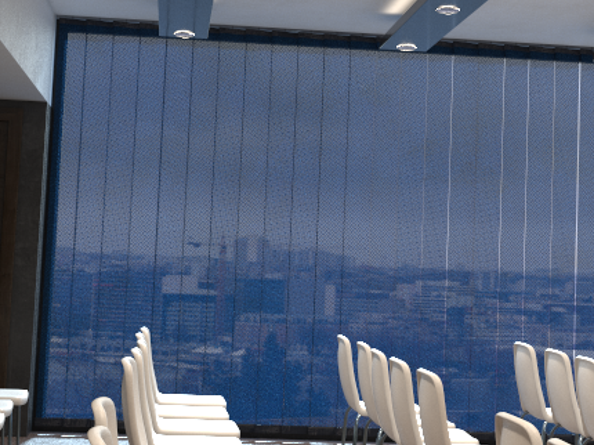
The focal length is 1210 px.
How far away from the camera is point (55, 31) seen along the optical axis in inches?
366

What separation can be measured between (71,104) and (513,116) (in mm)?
3450

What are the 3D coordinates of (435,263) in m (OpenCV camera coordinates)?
(1.08, 0.31, 9.45)

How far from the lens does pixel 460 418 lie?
9.44 metres

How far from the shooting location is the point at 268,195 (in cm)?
932

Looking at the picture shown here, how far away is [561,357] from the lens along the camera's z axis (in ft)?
23.1

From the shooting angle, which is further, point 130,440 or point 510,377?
point 510,377

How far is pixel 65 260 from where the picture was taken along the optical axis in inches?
361

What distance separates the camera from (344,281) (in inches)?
368

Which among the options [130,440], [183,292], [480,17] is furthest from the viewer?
[183,292]

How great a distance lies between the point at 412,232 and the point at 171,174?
1915mm

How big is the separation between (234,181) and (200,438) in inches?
145

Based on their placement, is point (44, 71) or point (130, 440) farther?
point (44, 71)

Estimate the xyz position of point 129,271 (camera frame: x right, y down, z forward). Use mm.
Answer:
(-1272, 368, 9186)

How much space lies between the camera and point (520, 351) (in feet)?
25.5

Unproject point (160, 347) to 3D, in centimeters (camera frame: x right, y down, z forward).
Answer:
(-103, 94, 920)

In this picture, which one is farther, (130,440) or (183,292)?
(183,292)

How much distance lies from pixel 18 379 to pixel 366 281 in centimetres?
271

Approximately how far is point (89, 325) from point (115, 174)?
115 cm

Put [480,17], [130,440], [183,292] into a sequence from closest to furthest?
1. [130,440]
2. [480,17]
3. [183,292]

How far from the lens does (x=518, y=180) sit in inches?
376

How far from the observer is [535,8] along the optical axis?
8.30 m

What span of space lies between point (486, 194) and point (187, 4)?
3154 mm
